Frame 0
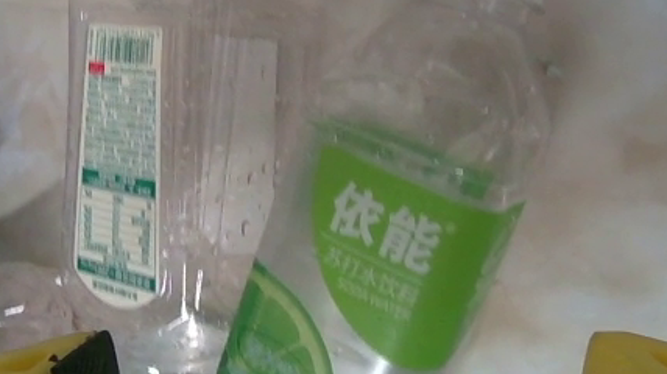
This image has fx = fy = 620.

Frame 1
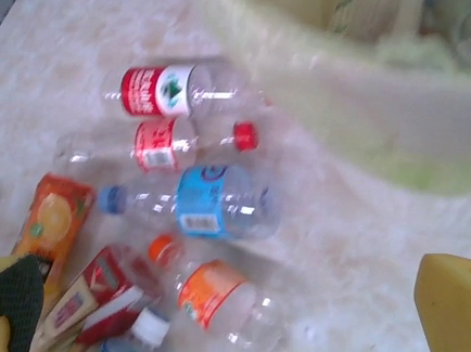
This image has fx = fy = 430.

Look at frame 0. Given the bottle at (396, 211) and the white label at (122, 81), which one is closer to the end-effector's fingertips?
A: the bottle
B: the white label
A
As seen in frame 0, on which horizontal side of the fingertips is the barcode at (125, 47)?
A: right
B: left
B
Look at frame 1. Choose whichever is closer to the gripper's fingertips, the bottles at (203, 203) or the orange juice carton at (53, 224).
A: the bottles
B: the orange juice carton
A
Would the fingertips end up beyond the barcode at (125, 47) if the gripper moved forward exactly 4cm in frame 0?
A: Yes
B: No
B
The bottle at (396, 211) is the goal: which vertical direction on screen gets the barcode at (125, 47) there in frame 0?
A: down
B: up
A
